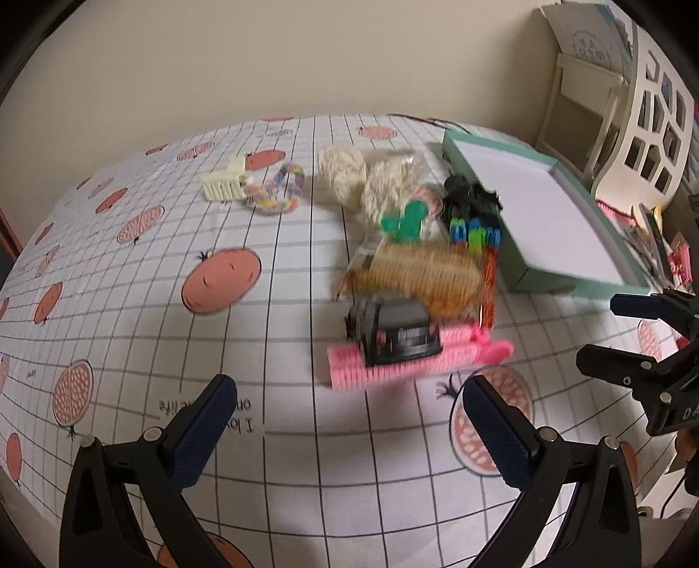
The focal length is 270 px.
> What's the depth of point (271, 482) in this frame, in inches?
Around 4 inches.
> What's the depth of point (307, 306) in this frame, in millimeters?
Around 177 millimeters.
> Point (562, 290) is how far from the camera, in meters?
Around 0.18 meters.
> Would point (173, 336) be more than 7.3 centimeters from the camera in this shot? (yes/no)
Yes.
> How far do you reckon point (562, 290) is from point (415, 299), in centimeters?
Around 17 centimeters.
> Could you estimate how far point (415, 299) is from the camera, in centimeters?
Around 11 centimeters.
